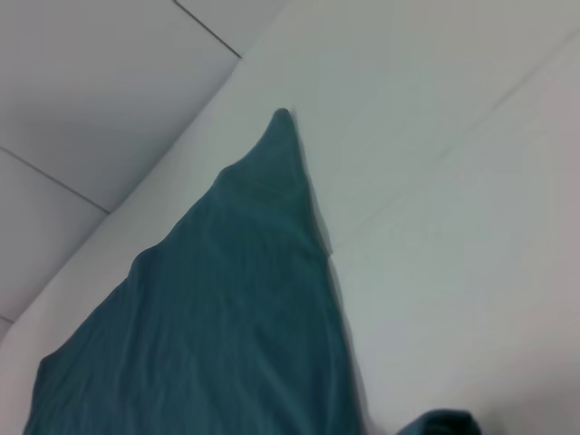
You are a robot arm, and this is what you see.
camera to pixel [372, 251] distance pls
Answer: 36.7 cm
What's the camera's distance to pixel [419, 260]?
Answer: 32.8 cm
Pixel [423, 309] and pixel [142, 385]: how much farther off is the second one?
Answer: 21.7 cm
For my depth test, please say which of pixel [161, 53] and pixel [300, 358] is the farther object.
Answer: pixel [161, 53]
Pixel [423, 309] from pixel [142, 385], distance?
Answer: 32.4 cm
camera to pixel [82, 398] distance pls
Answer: 62.1 cm
